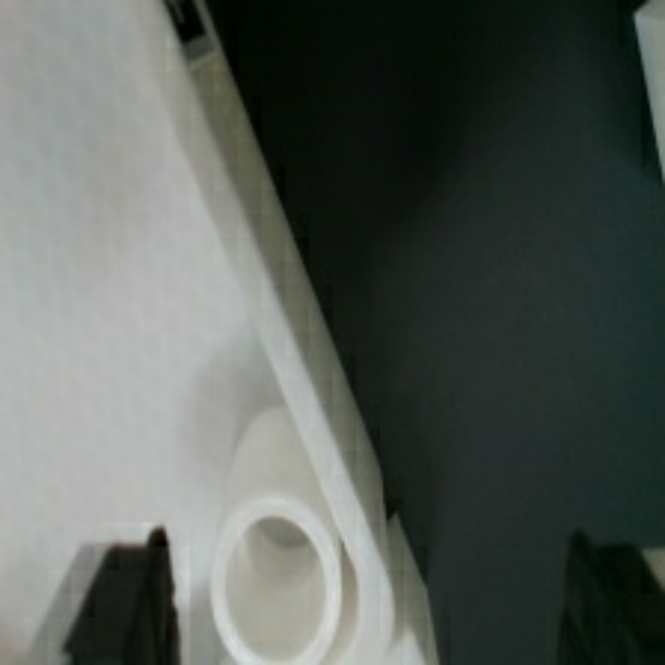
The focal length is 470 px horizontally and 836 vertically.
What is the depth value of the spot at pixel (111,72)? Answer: 116 mm.
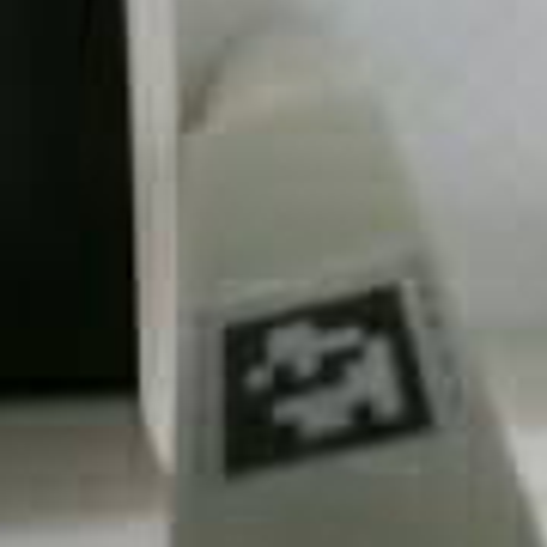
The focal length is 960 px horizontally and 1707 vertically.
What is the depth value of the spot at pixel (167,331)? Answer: 160 mm.
